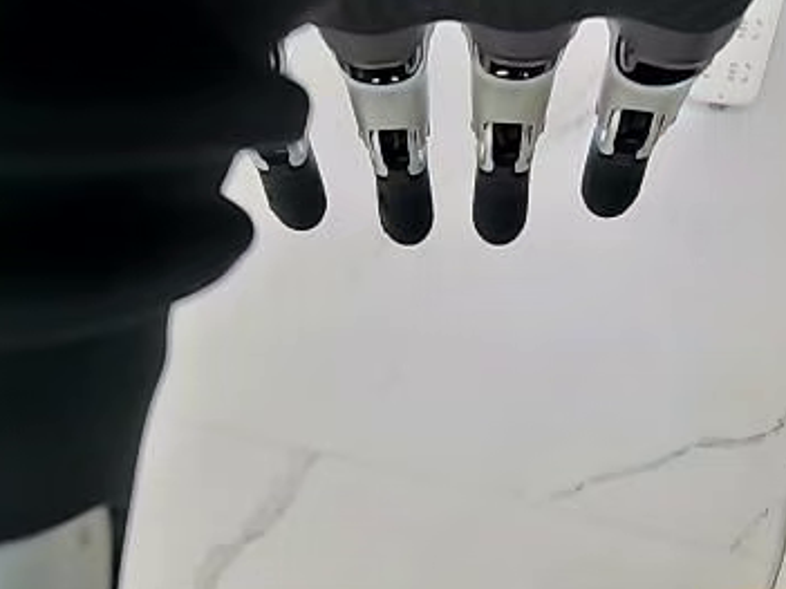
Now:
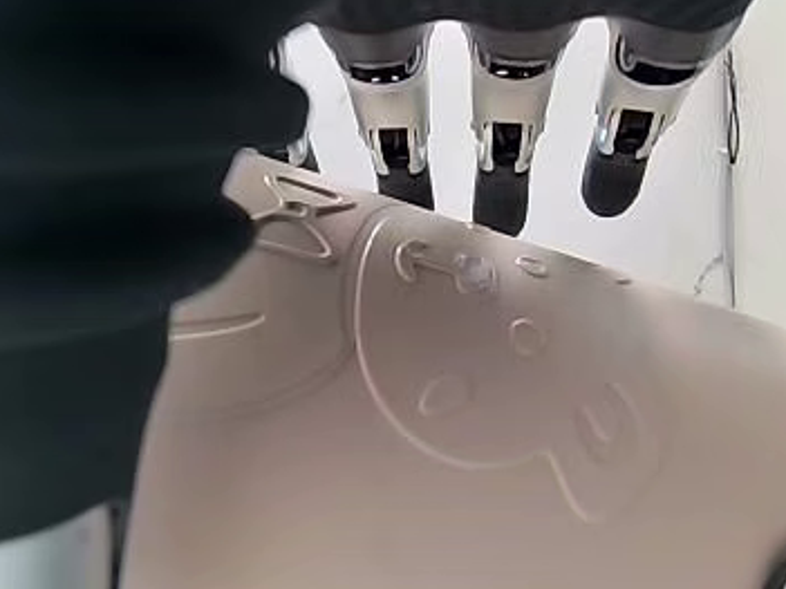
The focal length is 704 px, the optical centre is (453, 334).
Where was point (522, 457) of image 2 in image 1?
moved
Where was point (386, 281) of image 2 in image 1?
moved
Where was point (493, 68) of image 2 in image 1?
on the gripper
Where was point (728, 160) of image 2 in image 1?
out of view
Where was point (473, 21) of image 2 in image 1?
on the gripper
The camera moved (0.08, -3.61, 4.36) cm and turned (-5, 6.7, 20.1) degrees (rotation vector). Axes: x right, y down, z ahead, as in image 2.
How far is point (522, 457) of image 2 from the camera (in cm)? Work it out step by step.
In image 1: it moved, so can't triangulate
Depth by eye ≈ 8.5 cm
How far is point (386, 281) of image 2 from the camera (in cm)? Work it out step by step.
In image 1: it moved, so can't triangulate
Depth by eye ≈ 9.0 cm
